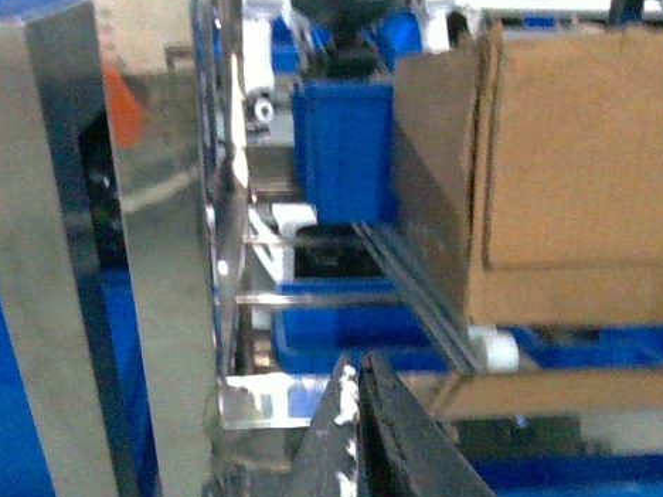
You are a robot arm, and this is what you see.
the depth at the thick steel post at [54, 278]?
approximately 24.9 cm
For this image, determine the depth of the point at [353, 200].
approximately 72.1 cm
For this image, determine the depth of the point at [590, 296].
approximately 39.6 cm
So which is further, the point at [347, 156] or the point at [653, 238]?
the point at [347, 156]
What's the distance between the point at [602, 53] and the thick steel post at [54, 278]?
approximately 32.7 cm
I need to know: is the point at [21, 121] nearer the camera than the point at [602, 53] is?
yes
Please verify whether the lens is less than 30 cm from the point at [353, 217].
no
